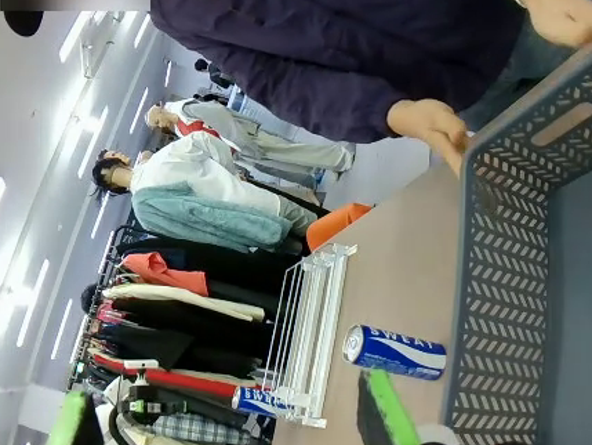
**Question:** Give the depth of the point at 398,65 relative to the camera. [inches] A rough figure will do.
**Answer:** Close to 27 inches.

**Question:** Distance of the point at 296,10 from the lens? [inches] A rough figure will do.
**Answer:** About 25 inches.

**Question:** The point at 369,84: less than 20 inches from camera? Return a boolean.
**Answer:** False

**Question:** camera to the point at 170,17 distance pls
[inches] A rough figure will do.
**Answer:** Maybe 26 inches.

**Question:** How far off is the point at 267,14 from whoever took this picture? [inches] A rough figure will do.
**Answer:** That's 25 inches.

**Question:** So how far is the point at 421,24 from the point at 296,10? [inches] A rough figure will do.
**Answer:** The distance is about 7 inches.

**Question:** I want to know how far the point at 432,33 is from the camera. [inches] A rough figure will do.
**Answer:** Estimated at 26 inches.

